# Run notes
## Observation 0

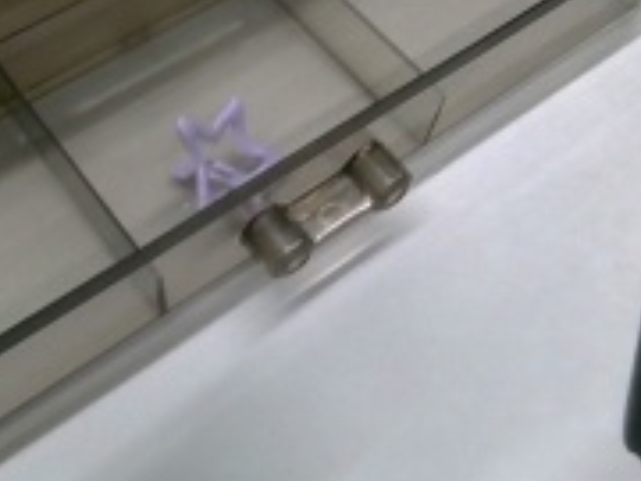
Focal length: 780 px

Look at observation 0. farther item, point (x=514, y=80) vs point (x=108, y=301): point (x=514, y=80)
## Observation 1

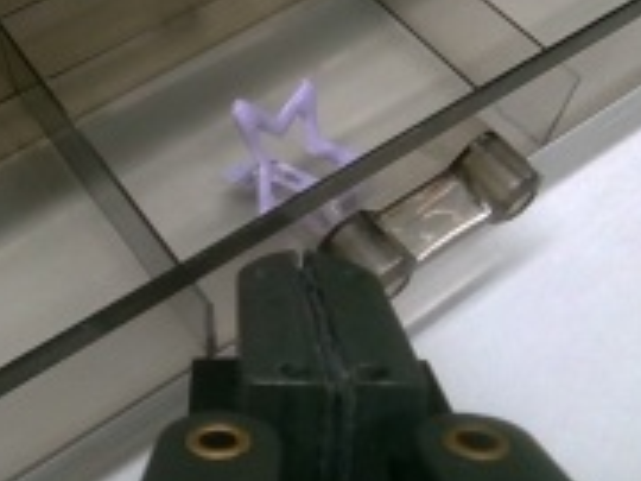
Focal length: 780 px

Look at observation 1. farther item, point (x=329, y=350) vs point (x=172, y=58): point (x=172, y=58)
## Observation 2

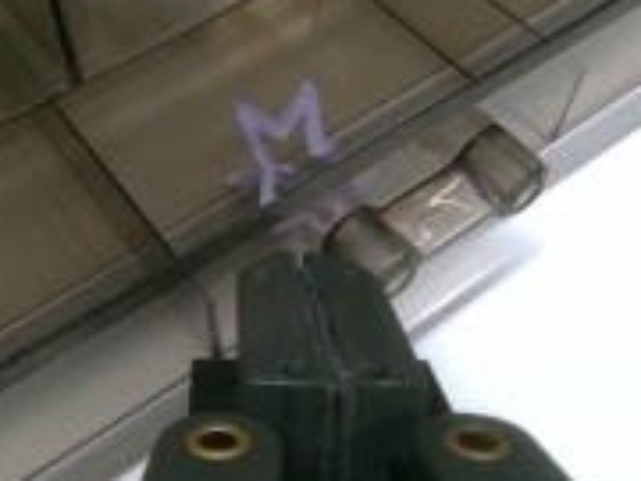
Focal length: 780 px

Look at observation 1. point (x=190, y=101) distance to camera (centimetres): 15
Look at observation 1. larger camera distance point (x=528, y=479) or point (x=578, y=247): point (x=578, y=247)
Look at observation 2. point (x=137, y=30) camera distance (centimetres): 10
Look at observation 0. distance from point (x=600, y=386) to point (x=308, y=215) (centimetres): 7
